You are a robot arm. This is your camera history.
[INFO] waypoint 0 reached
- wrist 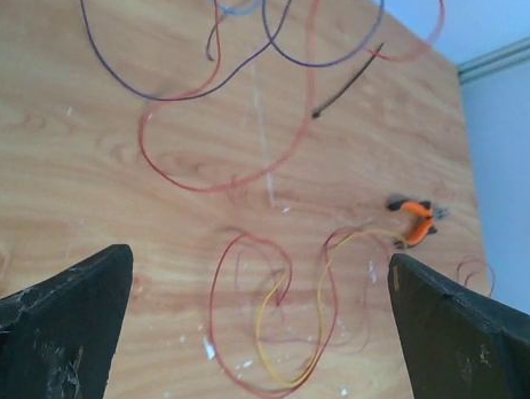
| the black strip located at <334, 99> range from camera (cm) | 55 |
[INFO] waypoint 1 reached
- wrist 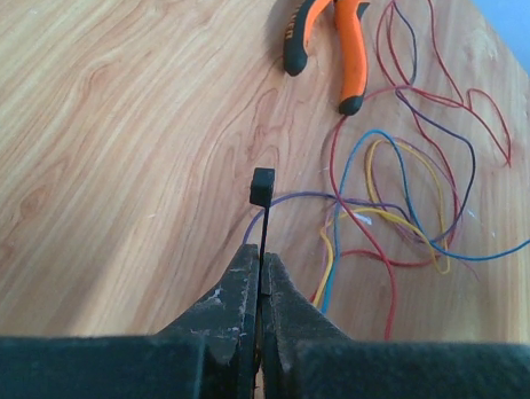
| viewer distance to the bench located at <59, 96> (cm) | 18 |
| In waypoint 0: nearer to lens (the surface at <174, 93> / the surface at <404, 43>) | surface at <174, 93> |
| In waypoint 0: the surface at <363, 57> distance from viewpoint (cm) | 63 |
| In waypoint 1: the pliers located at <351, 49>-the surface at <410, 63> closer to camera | pliers located at <351, 49> |
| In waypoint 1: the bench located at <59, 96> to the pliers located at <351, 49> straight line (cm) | 19 |
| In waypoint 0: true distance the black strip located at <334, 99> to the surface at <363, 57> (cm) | 12 |
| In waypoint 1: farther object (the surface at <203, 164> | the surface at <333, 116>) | surface at <333, 116> |
